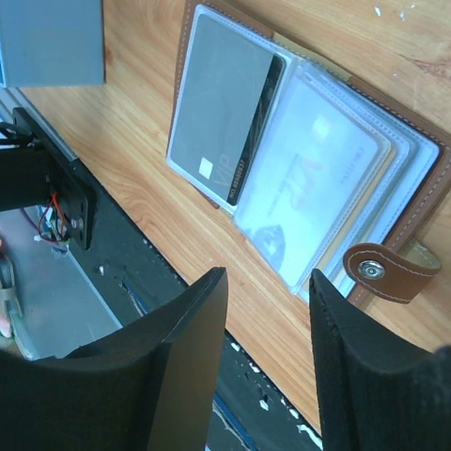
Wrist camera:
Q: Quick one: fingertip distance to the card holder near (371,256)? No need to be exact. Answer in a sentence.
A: Distance from the claw tips to the card holder near (371,256) is estimated at 0.04 m.
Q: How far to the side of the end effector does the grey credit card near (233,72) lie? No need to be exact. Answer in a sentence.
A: Compared with the fingertips, the grey credit card near (233,72) sits off to the side by 0.02 m to the left.
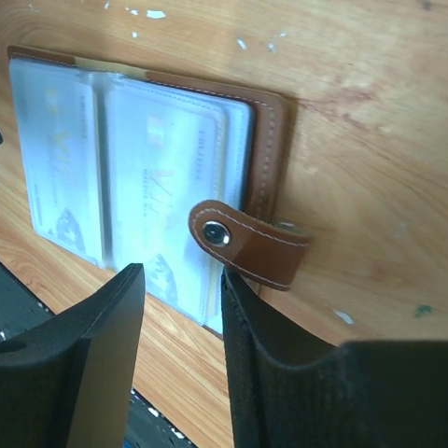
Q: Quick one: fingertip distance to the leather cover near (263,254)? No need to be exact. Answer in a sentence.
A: Distance from the claw tips to the leather cover near (263,254) is estimated at 0.04 m.
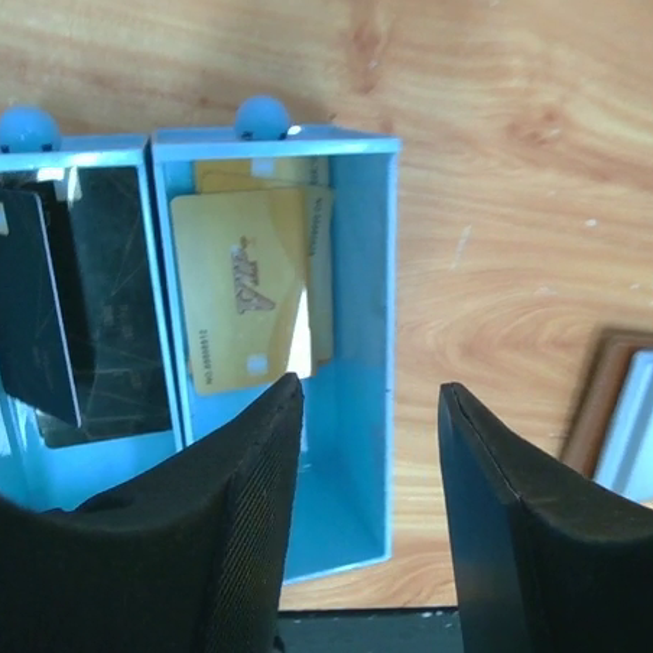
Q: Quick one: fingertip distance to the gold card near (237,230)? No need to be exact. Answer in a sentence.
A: Distance from the claw tips to the gold card near (237,230) is estimated at 0.13 m.
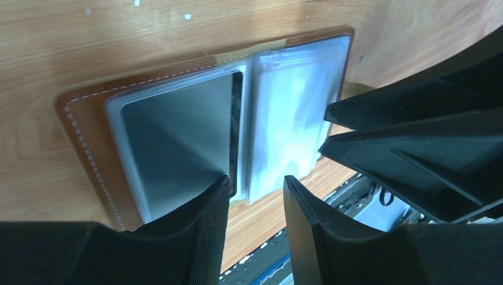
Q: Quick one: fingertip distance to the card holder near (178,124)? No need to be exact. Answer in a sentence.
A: Distance from the claw tips to the card holder near (178,124) is estimated at 0.06 m.
